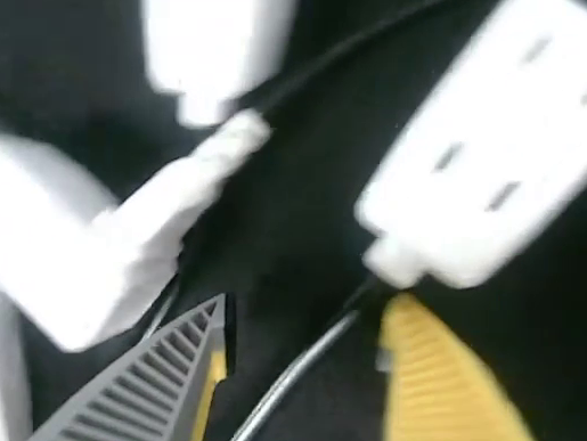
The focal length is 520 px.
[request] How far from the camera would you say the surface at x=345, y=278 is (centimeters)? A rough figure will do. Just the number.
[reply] 11
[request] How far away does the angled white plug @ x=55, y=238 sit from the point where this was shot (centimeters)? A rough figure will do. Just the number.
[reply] 9
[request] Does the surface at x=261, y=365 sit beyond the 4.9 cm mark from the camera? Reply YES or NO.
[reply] YES
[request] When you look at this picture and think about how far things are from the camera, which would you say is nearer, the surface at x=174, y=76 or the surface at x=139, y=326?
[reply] surface at x=174, y=76
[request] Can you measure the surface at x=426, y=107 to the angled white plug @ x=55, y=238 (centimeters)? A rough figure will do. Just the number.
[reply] 7
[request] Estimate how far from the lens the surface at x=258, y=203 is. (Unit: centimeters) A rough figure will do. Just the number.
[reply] 11
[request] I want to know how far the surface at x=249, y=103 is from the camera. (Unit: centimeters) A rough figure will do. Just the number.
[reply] 10
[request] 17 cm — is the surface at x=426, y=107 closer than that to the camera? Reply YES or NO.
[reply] YES
